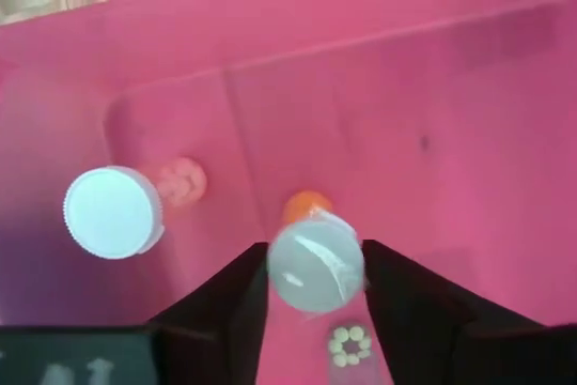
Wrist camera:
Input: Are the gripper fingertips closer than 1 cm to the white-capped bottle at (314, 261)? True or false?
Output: false
